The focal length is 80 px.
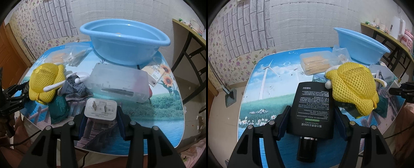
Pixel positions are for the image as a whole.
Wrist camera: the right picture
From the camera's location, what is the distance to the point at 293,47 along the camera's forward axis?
2.187 feet

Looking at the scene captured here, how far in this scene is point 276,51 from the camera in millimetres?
662

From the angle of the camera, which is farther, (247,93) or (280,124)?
(247,93)

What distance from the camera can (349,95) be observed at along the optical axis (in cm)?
9.2

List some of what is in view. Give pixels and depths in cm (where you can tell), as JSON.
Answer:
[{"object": "blue basin", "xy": [359, 47], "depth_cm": 18.9}, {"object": "flat black bottle", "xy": [313, 108], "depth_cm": 10.2}, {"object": "crumpled clear bag", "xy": [339, 57]}, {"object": "yellow mesh bag", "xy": [353, 86]}]

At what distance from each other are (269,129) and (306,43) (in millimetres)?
749

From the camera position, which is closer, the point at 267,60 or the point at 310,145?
the point at 310,145

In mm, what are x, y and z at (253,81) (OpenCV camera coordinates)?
(-154, -14, 170)

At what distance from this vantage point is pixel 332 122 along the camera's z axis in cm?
9.3

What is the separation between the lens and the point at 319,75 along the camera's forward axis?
0.183 m

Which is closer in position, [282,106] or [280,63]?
[282,106]

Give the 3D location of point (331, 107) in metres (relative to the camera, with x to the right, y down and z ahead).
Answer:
(0.028, 0.030, 0.105)

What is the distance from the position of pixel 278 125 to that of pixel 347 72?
108mm

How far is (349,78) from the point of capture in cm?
9.7

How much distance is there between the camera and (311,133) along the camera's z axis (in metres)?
0.078

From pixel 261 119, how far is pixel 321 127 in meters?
0.101

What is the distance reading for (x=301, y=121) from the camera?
8.9 cm

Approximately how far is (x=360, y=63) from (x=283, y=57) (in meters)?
0.271
